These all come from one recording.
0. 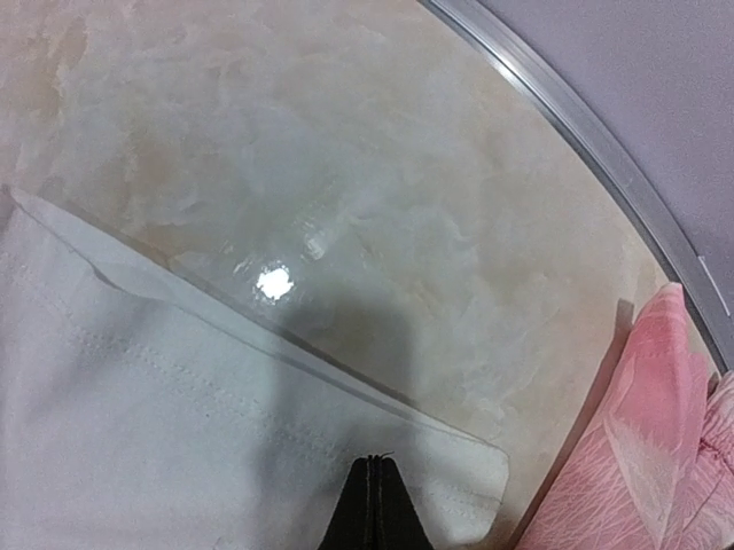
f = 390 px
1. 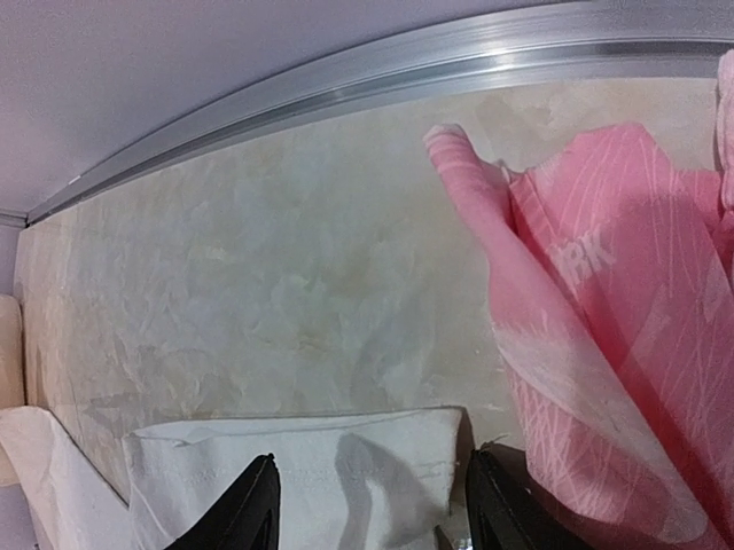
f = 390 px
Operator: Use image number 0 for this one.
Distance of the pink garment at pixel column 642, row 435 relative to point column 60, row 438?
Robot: The Euclidean distance from point column 60, row 438 to the pink garment at pixel column 642, row 435 measures 0.172 metres.
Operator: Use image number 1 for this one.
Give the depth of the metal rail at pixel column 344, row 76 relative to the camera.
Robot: By my estimate, the metal rail at pixel column 344, row 76 is 0.156 metres from the camera.
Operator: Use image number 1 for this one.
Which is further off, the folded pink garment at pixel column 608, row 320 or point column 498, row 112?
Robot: Comparing point column 498, row 112 and the folded pink garment at pixel column 608, row 320, the more distant object is point column 498, row 112.
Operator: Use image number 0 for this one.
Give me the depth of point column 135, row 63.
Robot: The z-distance from the camera to point column 135, row 63 is 0.106 metres.
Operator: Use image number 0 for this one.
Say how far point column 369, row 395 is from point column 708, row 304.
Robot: The segment joining point column 369, row 395 and point column 708, row 304 has a length of 0.186 metres.
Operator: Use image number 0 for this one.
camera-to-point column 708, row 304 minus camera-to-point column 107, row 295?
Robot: The difference in camera distance, point column 708, row 304 minus point column 107, row 295, is 0.057 metres.
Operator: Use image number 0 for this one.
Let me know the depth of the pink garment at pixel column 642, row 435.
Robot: The pink garment at pixel column 642, row 435 lies at roughly 0.085 metres from the camera.
